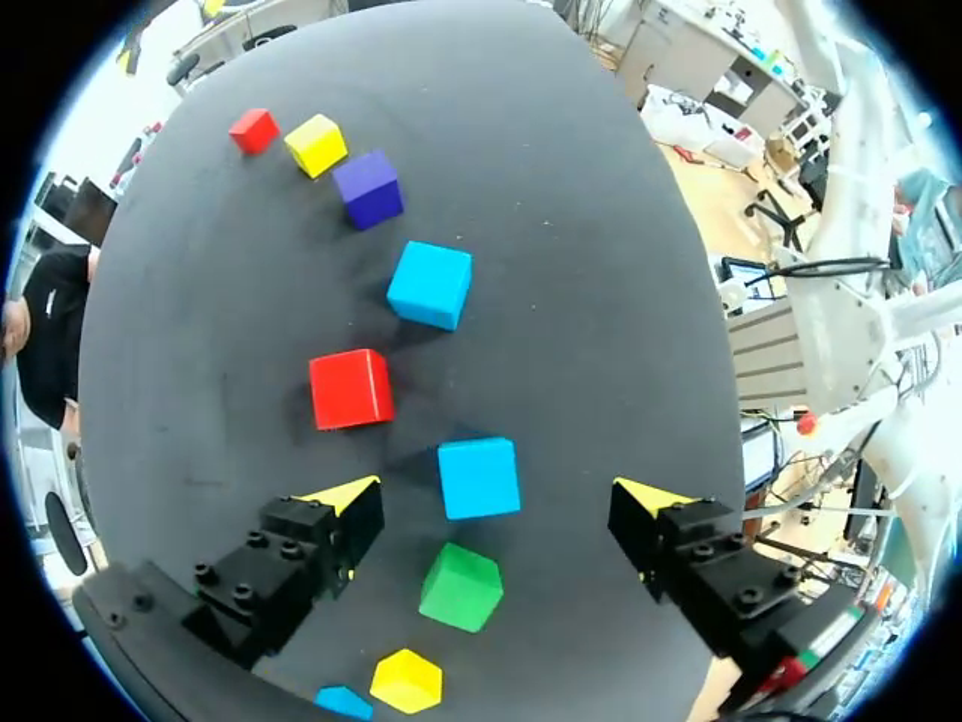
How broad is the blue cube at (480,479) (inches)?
1.2 in
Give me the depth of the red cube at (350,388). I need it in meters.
0.121 m
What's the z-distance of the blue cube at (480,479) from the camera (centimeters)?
12.2 cm
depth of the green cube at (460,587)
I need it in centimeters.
11.3 cm
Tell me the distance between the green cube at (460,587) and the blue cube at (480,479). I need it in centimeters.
5.3 cm
